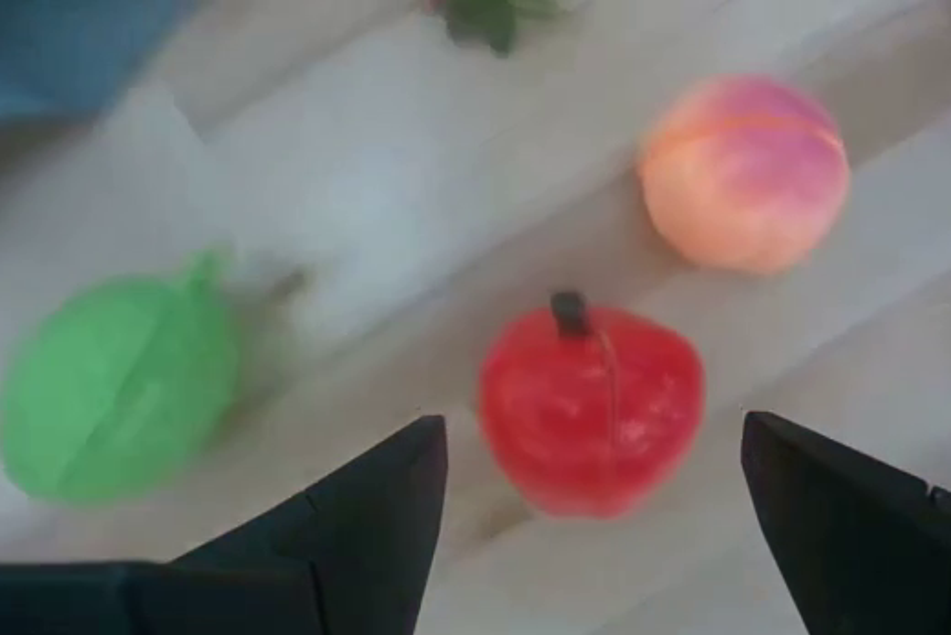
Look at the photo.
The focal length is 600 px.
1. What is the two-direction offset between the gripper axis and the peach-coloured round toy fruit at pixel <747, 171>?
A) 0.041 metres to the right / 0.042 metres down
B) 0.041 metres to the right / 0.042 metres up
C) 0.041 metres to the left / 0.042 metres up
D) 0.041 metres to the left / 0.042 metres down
B
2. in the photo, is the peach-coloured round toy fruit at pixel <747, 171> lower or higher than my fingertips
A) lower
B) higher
B
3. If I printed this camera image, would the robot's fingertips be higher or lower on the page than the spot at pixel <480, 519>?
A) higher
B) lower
A
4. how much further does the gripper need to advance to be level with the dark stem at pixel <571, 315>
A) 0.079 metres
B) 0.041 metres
B
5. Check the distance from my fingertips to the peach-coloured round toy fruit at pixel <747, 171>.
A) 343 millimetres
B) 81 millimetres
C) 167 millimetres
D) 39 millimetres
B
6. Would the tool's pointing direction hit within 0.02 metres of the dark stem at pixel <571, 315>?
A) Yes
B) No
A
